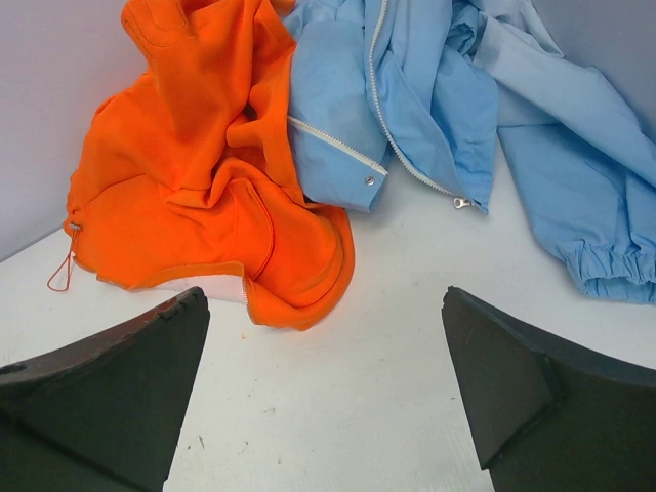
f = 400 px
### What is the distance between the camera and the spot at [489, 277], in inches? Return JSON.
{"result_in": 15.6}

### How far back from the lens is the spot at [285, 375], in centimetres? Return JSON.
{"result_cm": 42.8}

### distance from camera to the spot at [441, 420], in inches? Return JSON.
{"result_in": 13.8}

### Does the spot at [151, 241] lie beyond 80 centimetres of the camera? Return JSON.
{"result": false}

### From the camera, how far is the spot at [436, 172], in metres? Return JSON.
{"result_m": 0.432}

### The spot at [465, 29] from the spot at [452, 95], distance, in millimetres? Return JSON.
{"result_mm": 94}

